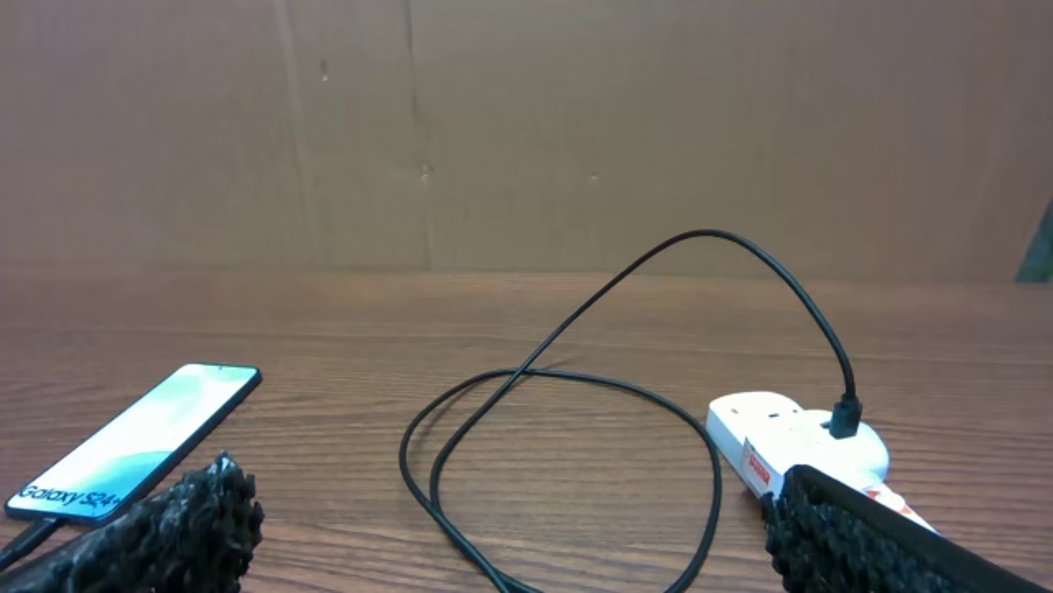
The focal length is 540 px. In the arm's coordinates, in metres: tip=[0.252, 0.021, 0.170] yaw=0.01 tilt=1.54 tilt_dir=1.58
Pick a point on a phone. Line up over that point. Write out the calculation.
Phone: at (119, 463)
Going straight down, the gripper lands: below the image
Gap right in the image ~ -0.270 m
Gap up in the image ~ 0.190 m
Image right, in the arm's axes = (cos(yaw), sin(yaw)) = (cos(0.01), sin(0.01)) = (1.000, 0.010)
Image up, in the arm's axes = (-sin(yaw), cos(yaw)) = (-0.010, 1.000)
Move = gap right * image right + gap up * image up = -0.270 * (1.000, 0.010) + 0.190 * (-0.010, 1.000) = (-0.272, 0.187) m
Goal = tip + move = (0.252, 0.021) + (-0.272, 0.187) = (-0.020, 0.208) m
Length of the move = sqrt((-0.272)**2 + 0.187**2) = 0.330 m
Lined up before moving (within 0.02 m)? 0.330 >= 0.02, so no
